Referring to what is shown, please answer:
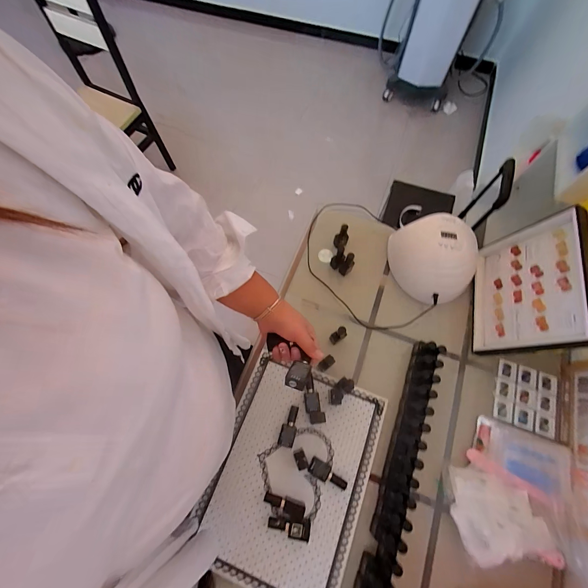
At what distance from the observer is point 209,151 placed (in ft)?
5.37

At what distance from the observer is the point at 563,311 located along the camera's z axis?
53.2cm

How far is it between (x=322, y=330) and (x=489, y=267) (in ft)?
1.43

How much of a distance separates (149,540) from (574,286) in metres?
0.74

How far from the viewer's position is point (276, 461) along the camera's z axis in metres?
0.58

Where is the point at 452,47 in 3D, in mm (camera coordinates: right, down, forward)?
(958, -1493, 1759)

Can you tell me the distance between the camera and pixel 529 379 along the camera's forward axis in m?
0.64

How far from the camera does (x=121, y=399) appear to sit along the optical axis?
19.9cm

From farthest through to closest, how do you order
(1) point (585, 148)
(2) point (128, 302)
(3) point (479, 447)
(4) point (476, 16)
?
1. (4) point (476, 16)
2. (1) point (585, 148)
3. (3) point (479, 447)
4. (2) point (128, 302)

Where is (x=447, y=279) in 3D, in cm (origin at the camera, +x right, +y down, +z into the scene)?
(34.9, -3.3, 66.0)

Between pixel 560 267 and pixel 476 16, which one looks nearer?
pixel 560 267

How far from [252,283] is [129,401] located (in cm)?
29.6

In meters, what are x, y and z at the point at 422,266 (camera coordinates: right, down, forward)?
(0.303, -0.066, 0.685)

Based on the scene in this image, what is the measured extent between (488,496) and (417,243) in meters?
0.53

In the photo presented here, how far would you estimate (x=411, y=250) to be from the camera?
0.70 meters

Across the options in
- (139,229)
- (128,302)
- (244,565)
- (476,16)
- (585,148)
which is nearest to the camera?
(128,302)

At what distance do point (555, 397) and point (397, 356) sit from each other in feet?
1.08

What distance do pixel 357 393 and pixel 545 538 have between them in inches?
15.95

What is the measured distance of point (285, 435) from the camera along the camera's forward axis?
0.59 metres

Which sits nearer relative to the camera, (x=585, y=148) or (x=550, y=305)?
(x=550, y=305)

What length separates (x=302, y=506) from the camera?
21.47 inches

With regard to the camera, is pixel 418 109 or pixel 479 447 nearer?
pixel 479 447

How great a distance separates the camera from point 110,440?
19.0 cm
